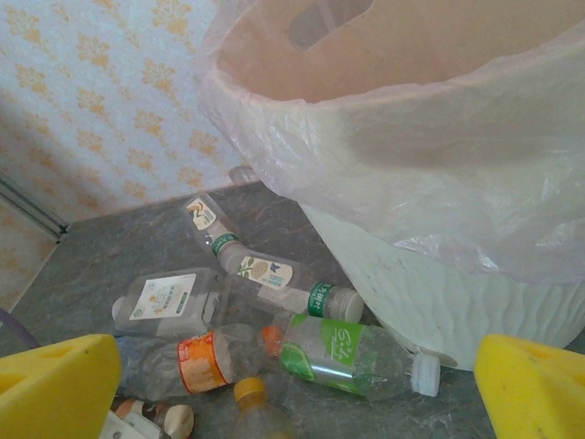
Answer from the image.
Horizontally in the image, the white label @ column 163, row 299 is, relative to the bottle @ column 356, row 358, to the left.
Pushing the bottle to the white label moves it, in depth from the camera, farther
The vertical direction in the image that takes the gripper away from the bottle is up.
